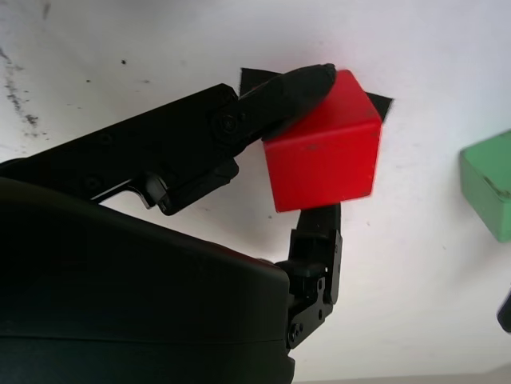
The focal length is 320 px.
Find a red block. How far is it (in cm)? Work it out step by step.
Position in the image: (322, 162)
Endpoints: (265, 151), (380, 129)
Size in pixels = √((380 - 265)² + (151 - 129)²) = 117 px
Actual size ≈ 4.6 cm
Distance from the camera = focal length × actual size / size in pixels = 320 × 4.6 / 117 = 12.6 cm
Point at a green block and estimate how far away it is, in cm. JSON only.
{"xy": [485, 162], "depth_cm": 18.9}
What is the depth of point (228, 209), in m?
0.222
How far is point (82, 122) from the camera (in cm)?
16.1
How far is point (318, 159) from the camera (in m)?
0.132
